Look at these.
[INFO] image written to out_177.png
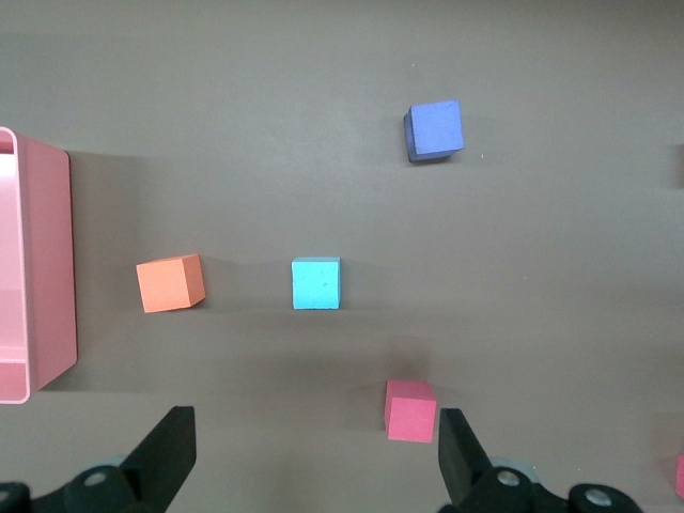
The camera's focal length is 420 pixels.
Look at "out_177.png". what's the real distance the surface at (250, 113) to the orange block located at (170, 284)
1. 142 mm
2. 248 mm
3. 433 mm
2. 248 mm
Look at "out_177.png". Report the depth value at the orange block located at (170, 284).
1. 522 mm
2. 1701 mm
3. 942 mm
1. 522 mm
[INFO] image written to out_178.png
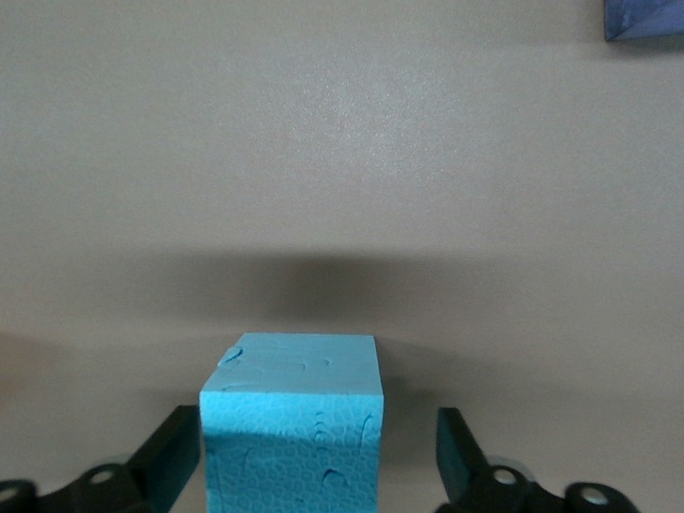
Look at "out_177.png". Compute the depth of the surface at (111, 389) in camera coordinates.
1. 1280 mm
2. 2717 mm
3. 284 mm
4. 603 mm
4. 603 mm
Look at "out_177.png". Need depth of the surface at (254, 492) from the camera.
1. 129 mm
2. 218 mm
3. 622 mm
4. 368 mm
3. 622 mm
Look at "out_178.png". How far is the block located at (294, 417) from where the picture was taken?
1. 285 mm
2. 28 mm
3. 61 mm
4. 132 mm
4. 132 mm
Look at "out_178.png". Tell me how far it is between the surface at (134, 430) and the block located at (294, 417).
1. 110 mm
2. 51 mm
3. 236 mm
1. 110 mm
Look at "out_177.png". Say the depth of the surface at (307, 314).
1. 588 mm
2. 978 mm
1. 588 mm
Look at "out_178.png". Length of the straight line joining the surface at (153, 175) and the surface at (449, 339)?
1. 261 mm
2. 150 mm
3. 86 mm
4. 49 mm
2. 150 mm
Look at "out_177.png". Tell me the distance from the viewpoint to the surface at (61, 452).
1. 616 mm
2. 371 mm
1. 616 mm
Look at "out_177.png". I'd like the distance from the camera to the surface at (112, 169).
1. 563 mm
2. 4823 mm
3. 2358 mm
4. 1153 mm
1. 563 mm
